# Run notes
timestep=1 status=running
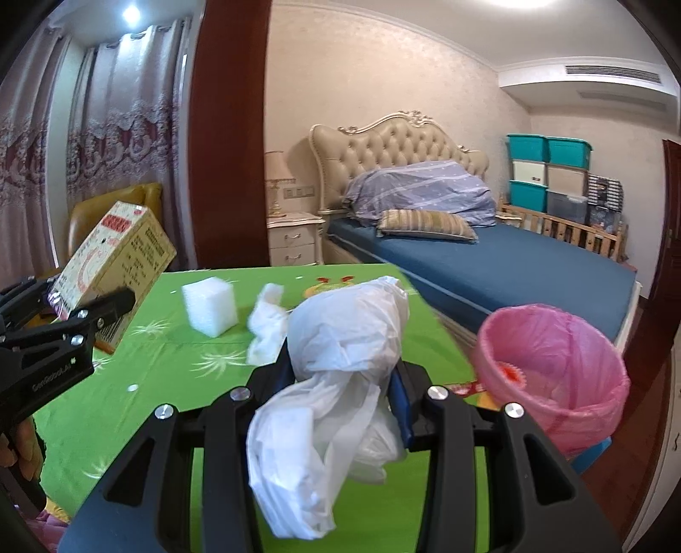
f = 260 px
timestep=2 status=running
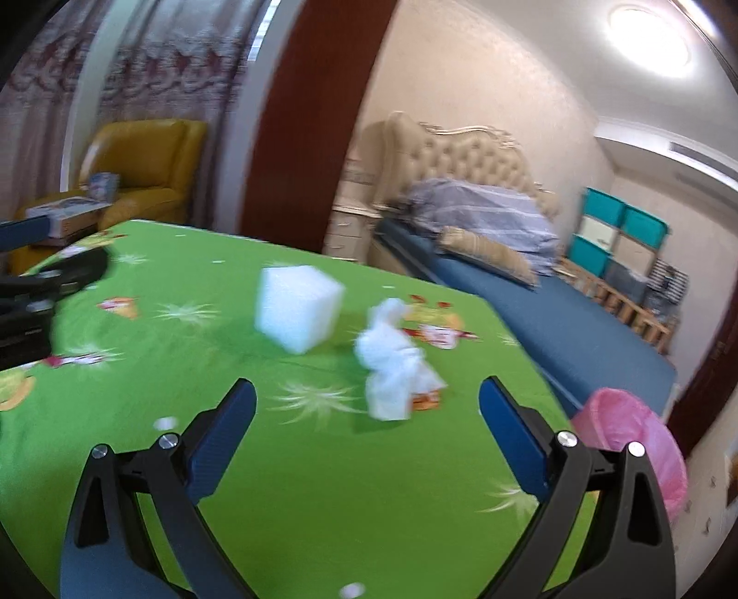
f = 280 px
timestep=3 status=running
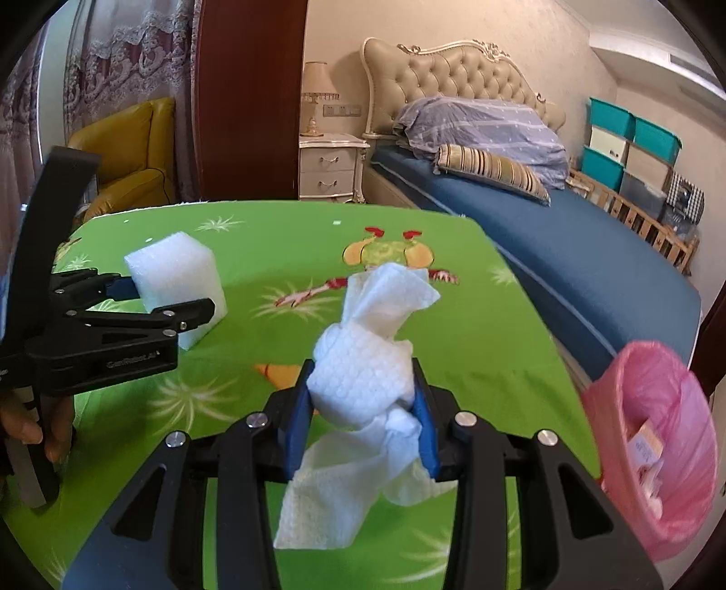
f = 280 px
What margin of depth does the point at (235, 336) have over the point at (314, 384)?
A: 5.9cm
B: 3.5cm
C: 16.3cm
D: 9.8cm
D
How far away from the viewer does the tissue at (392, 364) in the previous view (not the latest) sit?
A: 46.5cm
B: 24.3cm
B
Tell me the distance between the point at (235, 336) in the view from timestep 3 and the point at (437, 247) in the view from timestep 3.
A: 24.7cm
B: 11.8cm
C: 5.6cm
A
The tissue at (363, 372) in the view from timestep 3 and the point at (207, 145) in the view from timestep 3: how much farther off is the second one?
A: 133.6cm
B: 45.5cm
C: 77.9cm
B
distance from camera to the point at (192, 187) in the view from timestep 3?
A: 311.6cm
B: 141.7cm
B
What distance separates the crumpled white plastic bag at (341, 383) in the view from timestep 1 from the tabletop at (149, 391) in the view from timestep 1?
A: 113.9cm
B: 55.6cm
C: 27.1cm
C
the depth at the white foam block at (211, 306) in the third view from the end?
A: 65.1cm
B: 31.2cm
B
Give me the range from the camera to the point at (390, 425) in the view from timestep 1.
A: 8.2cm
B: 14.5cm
A
